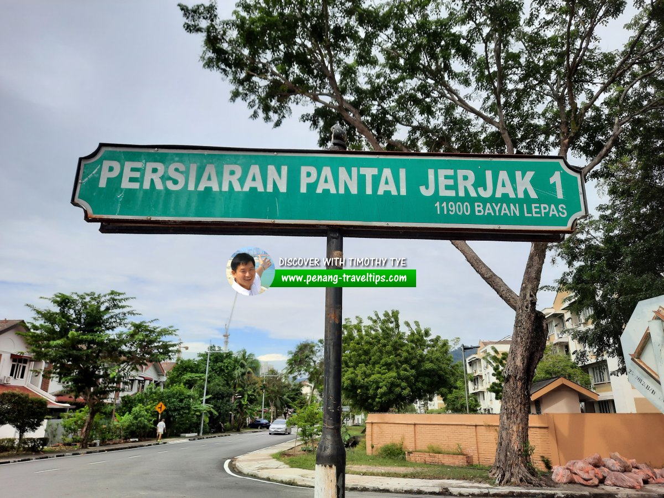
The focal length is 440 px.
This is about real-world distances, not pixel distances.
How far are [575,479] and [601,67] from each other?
38.3ft

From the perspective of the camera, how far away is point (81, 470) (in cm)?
1295

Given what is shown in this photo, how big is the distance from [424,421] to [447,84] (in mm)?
11573

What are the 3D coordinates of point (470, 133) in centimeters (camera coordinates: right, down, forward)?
(458, -383, 1446)

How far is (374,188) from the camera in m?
2.56

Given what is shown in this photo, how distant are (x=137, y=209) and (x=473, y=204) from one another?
1.95 m

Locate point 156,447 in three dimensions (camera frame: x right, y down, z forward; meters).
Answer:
(-9.44, 10.66, 23.42)

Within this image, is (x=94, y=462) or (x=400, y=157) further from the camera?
(x=94, y=462)

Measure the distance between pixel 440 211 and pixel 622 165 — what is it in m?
15.3

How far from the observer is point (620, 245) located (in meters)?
14.8

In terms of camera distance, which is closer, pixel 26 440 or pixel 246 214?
pixel 246 214

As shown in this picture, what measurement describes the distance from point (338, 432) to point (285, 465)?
14.4 meters

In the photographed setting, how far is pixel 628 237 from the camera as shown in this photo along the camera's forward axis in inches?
588

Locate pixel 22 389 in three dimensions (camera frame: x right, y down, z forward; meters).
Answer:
(-20.41, 9.30, 28.80)

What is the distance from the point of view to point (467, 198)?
101 inches

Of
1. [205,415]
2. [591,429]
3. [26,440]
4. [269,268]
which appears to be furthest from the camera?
[205,415]

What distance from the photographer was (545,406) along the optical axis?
17.1m

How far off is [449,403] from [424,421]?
134 feet

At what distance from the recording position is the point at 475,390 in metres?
64.8

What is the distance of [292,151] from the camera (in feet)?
8.61

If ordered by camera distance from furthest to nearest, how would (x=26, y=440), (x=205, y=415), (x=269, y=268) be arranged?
(x=205, y=415) > (x=26, y=440) > (x=269, y=268)

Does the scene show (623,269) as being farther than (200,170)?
Yes

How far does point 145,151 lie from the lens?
2.62 m
